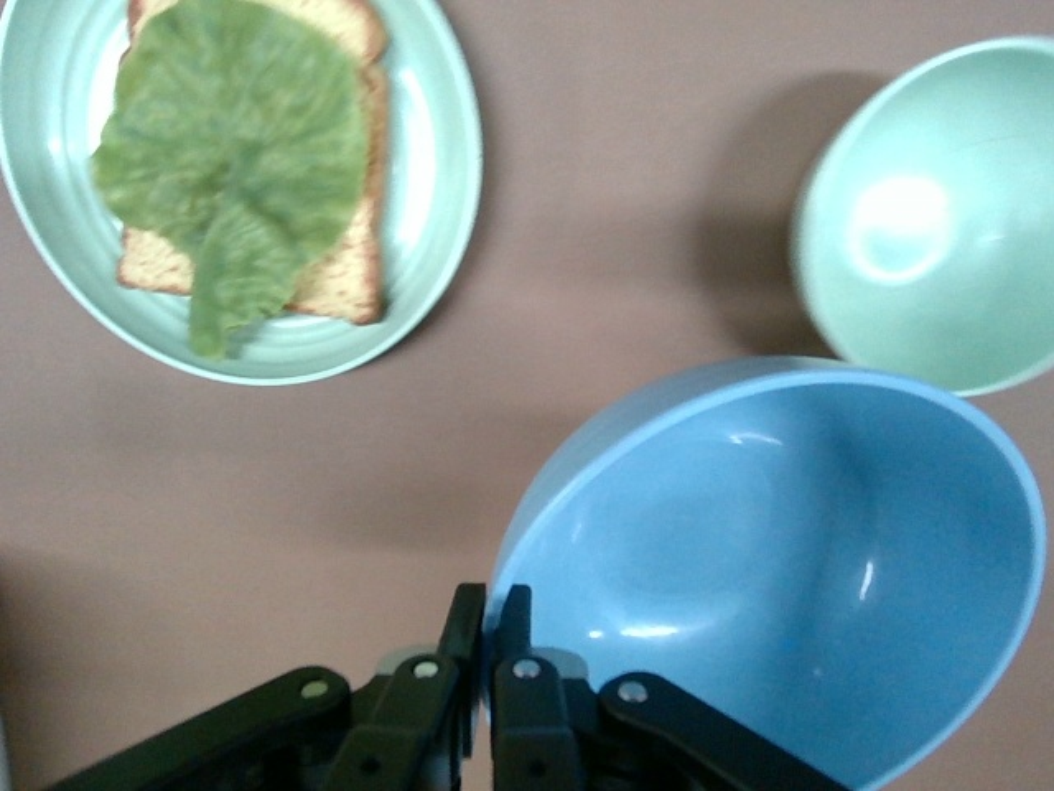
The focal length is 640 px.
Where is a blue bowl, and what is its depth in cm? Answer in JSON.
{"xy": [807, 539], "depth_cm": 18.9}
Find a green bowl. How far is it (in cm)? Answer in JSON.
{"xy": [924, 234], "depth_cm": 29.1}
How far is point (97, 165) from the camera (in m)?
0.259
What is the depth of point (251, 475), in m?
0.336
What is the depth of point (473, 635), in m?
0.135
